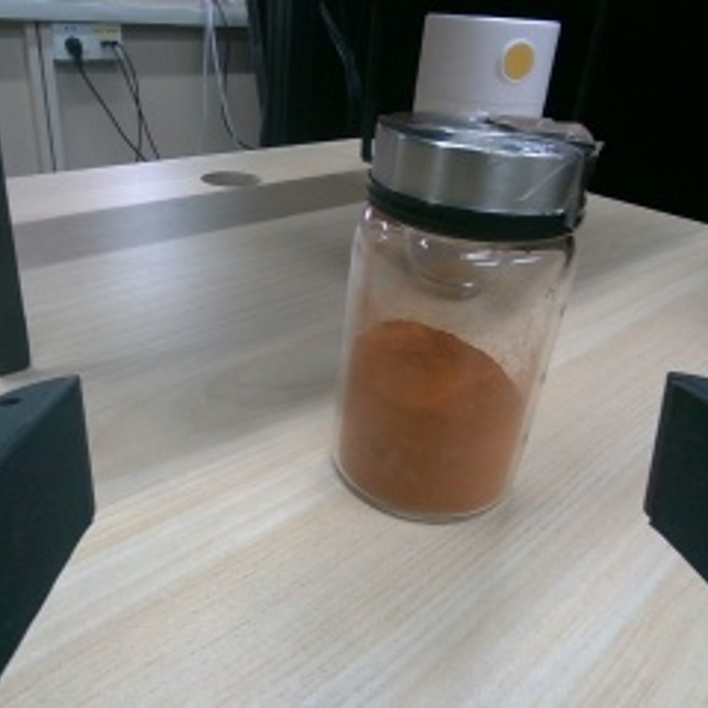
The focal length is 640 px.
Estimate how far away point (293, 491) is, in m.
0.233
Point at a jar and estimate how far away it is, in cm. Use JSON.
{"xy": [461, 258], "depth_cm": 17.7}
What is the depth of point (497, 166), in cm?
16.6
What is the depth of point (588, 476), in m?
0.253
